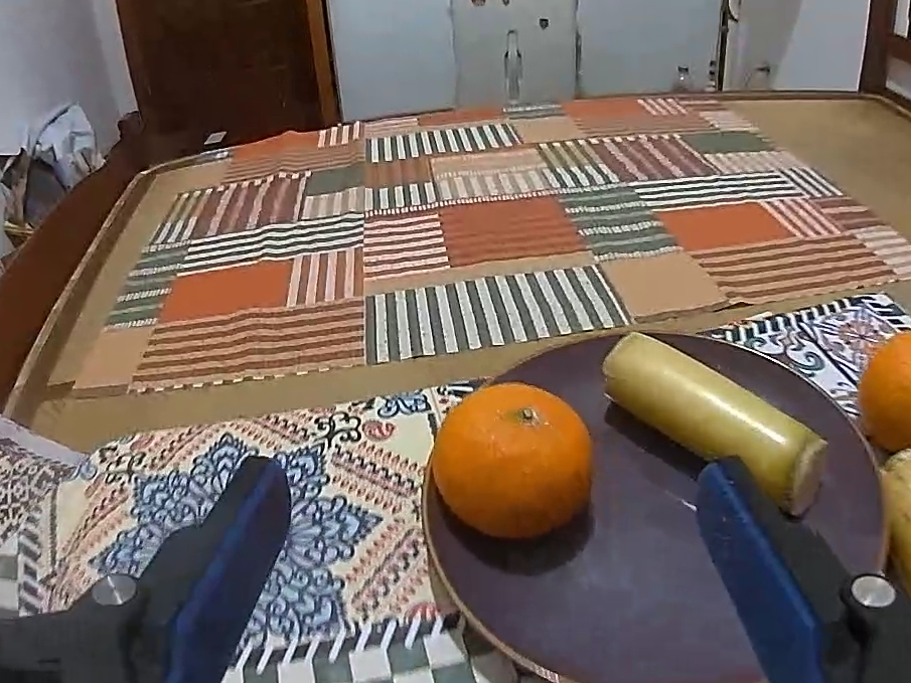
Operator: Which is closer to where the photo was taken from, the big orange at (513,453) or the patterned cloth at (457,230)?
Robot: the big orange
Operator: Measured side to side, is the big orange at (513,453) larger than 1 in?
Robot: yes
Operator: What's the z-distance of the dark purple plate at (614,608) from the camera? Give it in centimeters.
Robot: 21.0 cm
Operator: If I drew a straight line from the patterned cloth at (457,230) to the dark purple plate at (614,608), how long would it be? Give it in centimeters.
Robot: 69.0 cm
